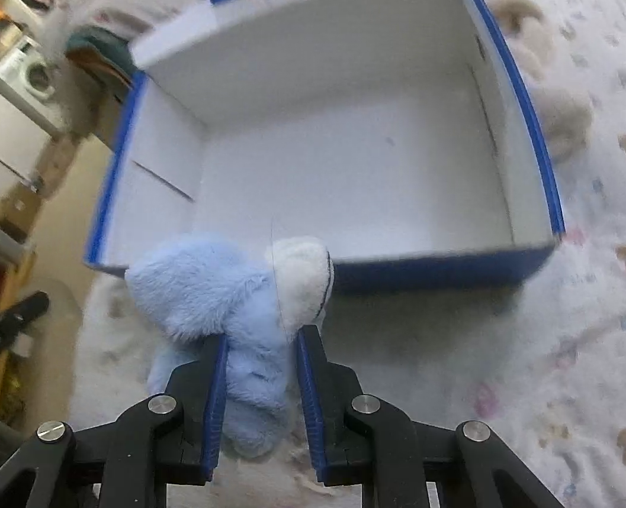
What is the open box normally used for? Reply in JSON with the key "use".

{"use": "holding and storing things"}

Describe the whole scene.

A black gripper with blue pads on its jaws is at a fluffy light blue and white plush item, just in front of an open, empty box with a white inside and blue edges. The box sits on a pale patterned cloth, with something soft and beige beside it at the upper right. A cluttered room with a washing machine is visible in the background on the left.

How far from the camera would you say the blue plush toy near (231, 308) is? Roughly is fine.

About 12 cm

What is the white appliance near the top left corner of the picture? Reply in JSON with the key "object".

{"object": "washing machine"}

